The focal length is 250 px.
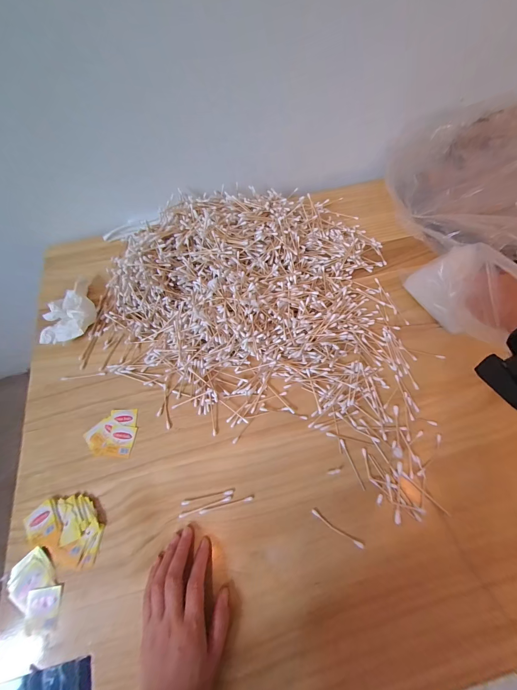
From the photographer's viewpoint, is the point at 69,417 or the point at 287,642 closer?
the point at 287,642

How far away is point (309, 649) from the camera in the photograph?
279 mm

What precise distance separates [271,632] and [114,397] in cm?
37.5

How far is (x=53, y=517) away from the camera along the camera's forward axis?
33.3cm

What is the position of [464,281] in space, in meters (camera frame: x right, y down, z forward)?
(0.300, -0.092, 0.359)

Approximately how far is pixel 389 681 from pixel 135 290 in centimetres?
60.7

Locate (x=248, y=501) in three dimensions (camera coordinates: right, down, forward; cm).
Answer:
(-1.3, 21.2, 33.5)

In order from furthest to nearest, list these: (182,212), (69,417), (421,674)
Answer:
1. (182,212)
2. (69,417)
3. (421,674)

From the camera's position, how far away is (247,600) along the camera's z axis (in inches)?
11.62

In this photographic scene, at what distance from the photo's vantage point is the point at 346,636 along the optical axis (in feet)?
0.93

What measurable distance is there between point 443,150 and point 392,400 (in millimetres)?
560

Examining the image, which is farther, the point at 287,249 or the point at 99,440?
the point at 287,249

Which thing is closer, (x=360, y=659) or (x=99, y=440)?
(x=360, y=659)

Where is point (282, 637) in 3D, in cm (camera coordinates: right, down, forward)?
(2.8, 33.5, 28.3)

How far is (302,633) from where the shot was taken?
0.935 feet

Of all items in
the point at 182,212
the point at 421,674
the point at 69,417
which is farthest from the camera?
the point at 182,212

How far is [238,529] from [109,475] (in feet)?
0.65

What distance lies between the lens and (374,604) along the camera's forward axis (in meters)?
0.29

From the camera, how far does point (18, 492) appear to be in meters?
0.35

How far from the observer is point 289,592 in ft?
0.98

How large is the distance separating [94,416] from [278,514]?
31.2cm

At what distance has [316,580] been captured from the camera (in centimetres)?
30.4

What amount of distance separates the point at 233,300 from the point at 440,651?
49.4 cm
